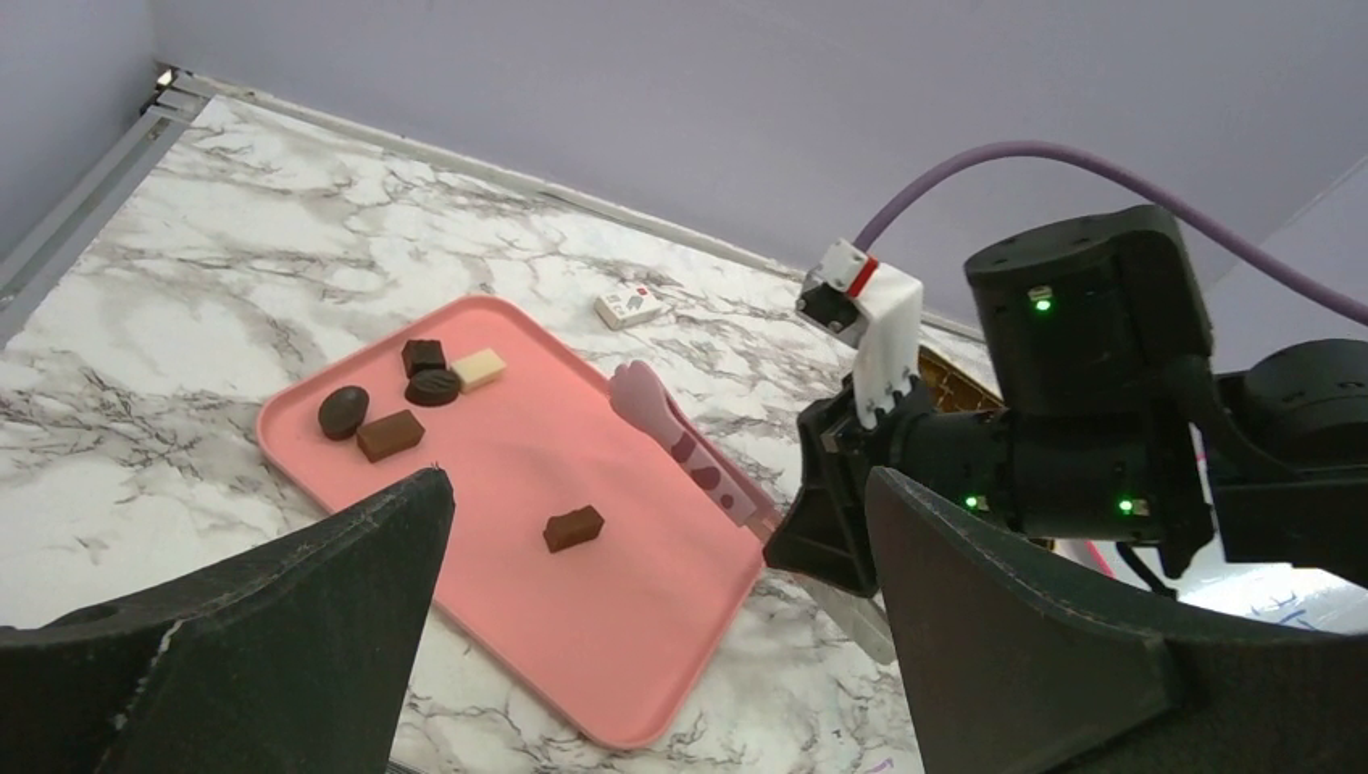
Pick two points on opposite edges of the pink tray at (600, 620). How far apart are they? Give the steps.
Real span ~ 31.1 cm
Edges: (361, 352), (709, 657)
Apparent span = sqrt((709 - 361)**2 + (657 - 352)**2) = 463 px
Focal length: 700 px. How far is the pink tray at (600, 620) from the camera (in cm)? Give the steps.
Depth = focal length * real span / apparent span = 700 * 31.1 / 463 = 47.0 cm
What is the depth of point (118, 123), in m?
0.560
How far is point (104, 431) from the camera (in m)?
0.379
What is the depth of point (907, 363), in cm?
33.9
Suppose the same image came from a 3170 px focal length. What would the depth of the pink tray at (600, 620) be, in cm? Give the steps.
Depth = focal length * real span / apparent span = 3170 * 31.1 / 463 = 212.9 cm
